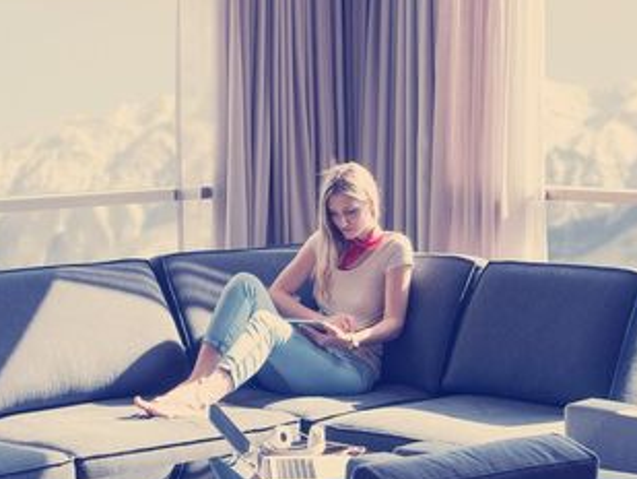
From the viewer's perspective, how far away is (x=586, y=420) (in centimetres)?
453

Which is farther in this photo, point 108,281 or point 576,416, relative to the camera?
point 108,281

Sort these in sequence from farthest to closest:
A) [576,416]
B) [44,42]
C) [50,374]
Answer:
[44,42], [50,374], [576,416]

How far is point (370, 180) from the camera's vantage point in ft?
19.7

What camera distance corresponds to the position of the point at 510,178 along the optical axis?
6.72 meters

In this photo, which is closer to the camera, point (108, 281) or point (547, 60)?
point (108, 281)

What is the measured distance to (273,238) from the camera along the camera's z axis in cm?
709

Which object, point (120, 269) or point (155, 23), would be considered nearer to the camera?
point (120, 269)

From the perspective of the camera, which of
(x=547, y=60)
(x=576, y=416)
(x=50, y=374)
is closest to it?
(x=576, y=416)

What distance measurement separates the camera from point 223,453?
5.26 metres

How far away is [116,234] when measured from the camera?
10194 mm

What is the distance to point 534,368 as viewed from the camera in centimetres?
558

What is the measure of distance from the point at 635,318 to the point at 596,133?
4.43 meters

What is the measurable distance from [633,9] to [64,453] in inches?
206

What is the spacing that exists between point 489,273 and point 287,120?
4.56ft

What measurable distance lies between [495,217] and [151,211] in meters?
4.04

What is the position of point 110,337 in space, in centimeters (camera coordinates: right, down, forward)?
(-59, 28, 571)

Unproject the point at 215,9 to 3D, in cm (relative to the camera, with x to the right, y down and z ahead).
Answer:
(-36, -79, 691)

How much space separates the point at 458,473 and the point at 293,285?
2.99 metres

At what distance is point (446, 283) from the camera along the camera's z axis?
5.93m

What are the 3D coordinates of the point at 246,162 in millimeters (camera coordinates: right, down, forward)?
(-251, -270, 6961)

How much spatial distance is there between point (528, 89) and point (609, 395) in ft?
5.14

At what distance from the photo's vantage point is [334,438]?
5.34m
